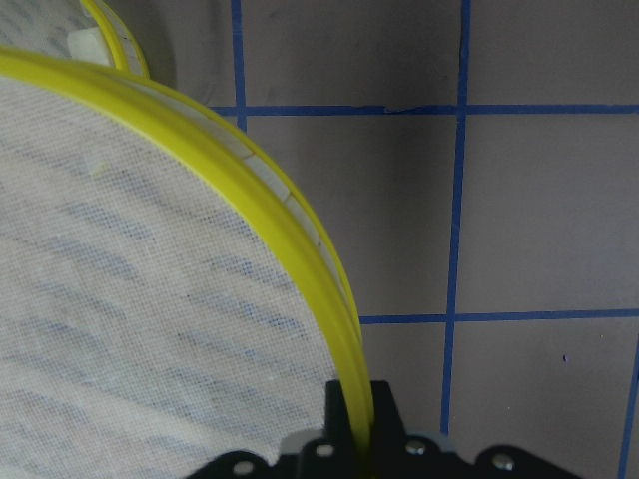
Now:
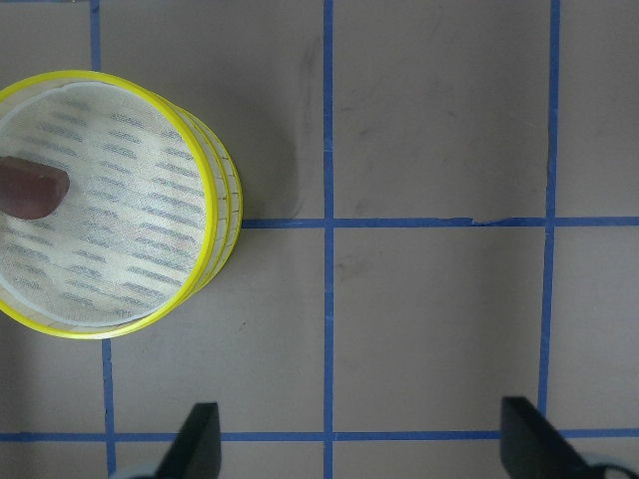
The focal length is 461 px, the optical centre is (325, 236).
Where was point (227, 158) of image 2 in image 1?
[131, 40]
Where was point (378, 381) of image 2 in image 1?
hidden
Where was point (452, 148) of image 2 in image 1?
[364, 31]
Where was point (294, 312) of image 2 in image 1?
hidden
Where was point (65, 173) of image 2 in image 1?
out of view
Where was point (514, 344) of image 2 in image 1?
[426, 232]
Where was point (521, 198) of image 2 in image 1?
[433, 84]
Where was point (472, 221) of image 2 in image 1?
[385, 108]
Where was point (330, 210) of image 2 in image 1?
[242, 97]
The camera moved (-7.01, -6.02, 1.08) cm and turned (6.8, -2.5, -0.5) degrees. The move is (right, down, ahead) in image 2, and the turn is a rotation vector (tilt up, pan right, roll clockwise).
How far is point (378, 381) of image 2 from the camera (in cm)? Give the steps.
In image 1: hidden, so can't triangulate
Depth by eye ≈ 50.8 cm
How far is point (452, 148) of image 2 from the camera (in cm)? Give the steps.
In image 1: (364, 31)
Lens distortion: small
Corrected for the turn = (364, 31) rotated by (-6.8, 2.5, 0.5) degrees = (384, 93)
Disparity in x = 384 − 452 = -68 px
Pixels from centre = 384 − 325 = 59 px
Depth = (focal length × move right − pixels from centre × move ahead) ÷ disparity = (461 × (-7.01) − 59 × 1.08) ÷ (-68) = (-3231.61 − 63.72) ÷ (-68) = -3295.33 ÷ (-68) = 48.5 cm
